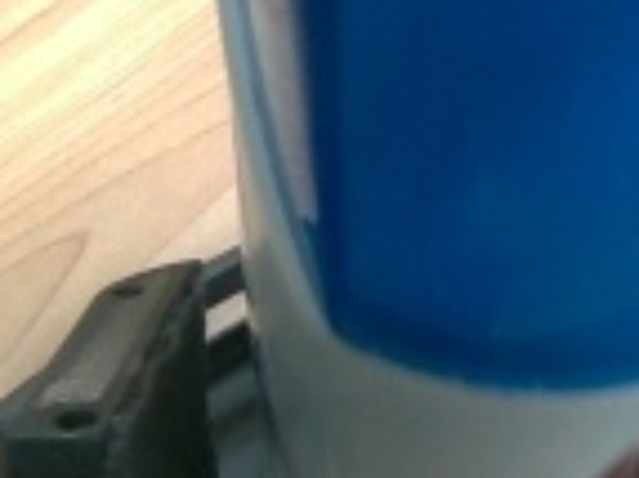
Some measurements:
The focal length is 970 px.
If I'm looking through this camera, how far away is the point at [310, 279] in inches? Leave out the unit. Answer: 1.8
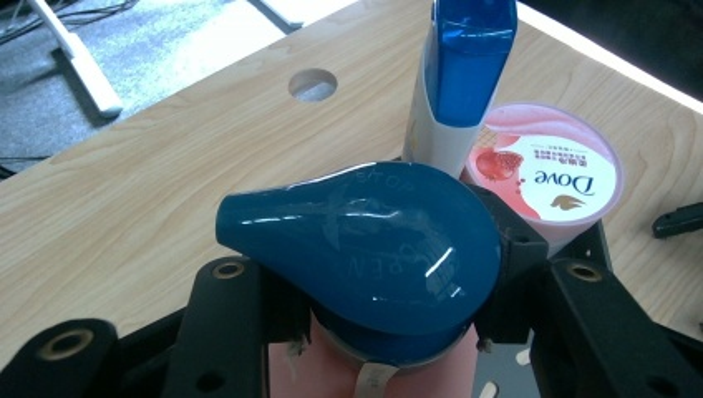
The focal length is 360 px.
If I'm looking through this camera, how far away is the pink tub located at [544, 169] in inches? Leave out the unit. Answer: 8.5
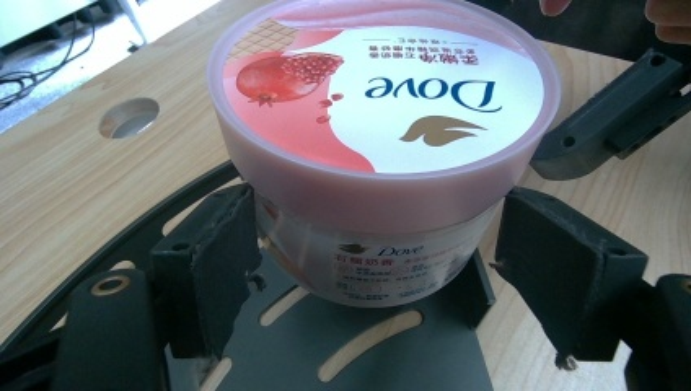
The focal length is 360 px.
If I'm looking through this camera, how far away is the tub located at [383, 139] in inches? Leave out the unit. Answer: 2.8
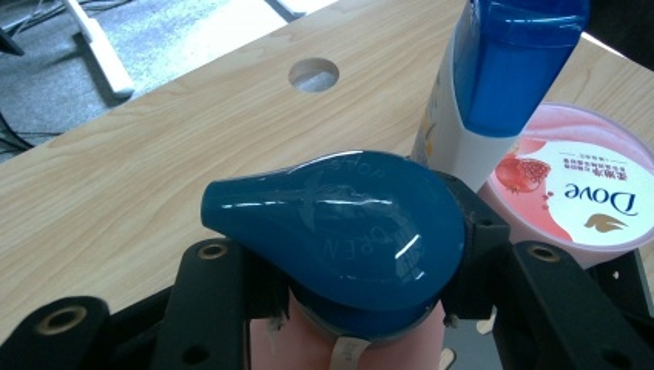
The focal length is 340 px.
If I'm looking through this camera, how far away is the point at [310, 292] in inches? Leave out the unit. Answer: 3.1
